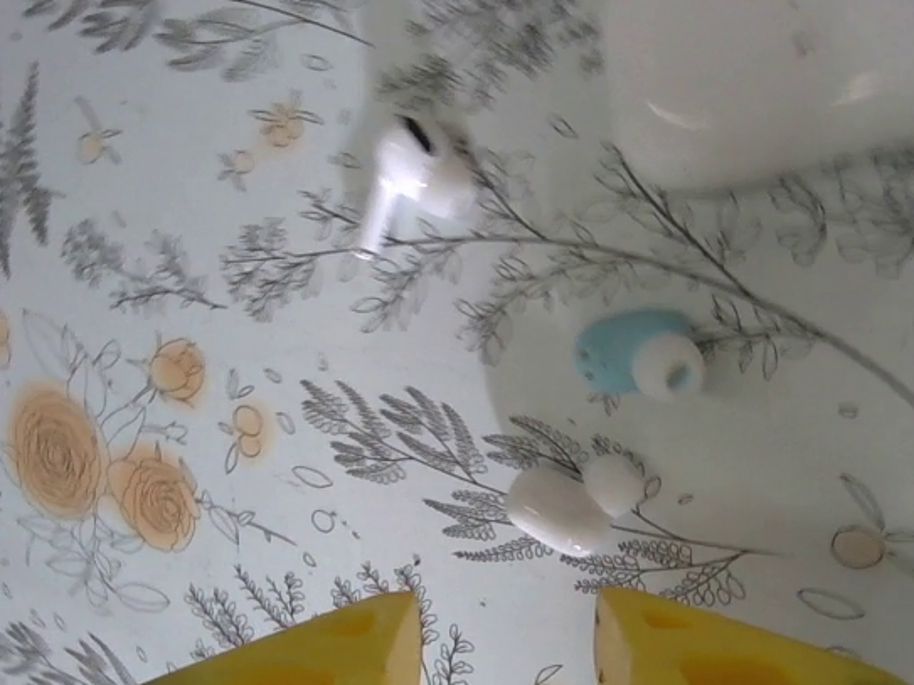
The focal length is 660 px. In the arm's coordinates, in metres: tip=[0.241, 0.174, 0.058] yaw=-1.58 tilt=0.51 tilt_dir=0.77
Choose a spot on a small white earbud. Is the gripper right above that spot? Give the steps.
Small white earbud: pixel (571, 504)
Spot straight below the gripper: (576, 538)
Offset right in the image ≈ -0.001 m
Offset up in the image ≈ 0.007 m
Image right, in the arm's axes = (cos(yaw), sin(yaw)) = (cos(-1.58), sin(-1.58)) = (-0.009, -1.000)
Image up, in the arm's axes = (-sin(yaw), cos(yaw)) = (1.000, -0.009)
Move = offset right · image right + offset up · image up = -0.001 · (-0.009, -1.000) + 0.007 · (1.000, -0.009) = (0.007, 0.001) m
Target = tip + move = (0.241, 0.174) + (0.007, 0.001) = (0.248, 0.175) m
Length of the move = √(0.007² + 0.001²) = 0.007 m
Lined up (within 0.02 m)? 0.007 < 0.02, so yes
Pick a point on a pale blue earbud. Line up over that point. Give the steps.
Pale blue earbud: pixel (638, 354)
Spot straight below the gripper: (576, 538)
Offset right in the image ≈ 0.014 m
Offset up in the image ≈ 0.036 m
Image right, in the arm's axes = (cos(yaw), sin(yaw)) = (cos(-1.58), sin(-1.58)) = (-0.009, -1.000)
Image up, in the arm's axes = (-sin(yaw), cos(yaw)) = (1.000, -0.009)
Move = offset right · image right + offset up · image up = 0.014 · (-0.009, -1.000) + 0.036 · (1.000, -0.009) = (0.036, -0.014) m
Target = tip + move = (0.241, 0.174) + (0.036, -0.014) = (0.277, 0.160) m
Length of the move = √(0.036² + (-0.014)²) = 0.039 m
Lined up before the move (within 0.02 m)? 0.039 ≥ 0.02, so no
